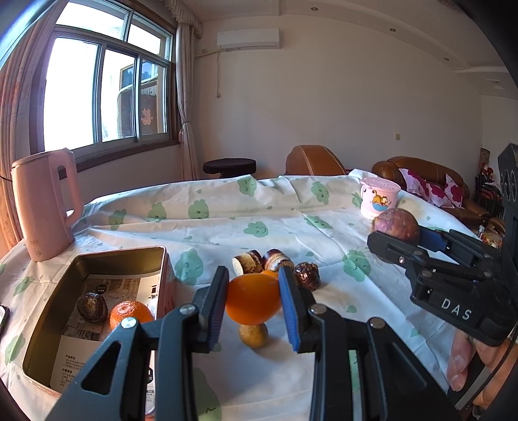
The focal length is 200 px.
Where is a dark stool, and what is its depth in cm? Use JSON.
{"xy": [229, 167], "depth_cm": 199.2}
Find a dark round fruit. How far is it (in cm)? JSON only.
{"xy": [396, 222], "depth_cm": 12.6}
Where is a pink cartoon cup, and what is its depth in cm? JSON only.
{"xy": [378, 192], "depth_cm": 36.4}
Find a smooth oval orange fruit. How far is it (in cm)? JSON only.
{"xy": [254, 294], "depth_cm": 10.6}
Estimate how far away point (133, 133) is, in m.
1.456
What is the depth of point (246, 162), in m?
2.088
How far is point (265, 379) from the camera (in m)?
0.124
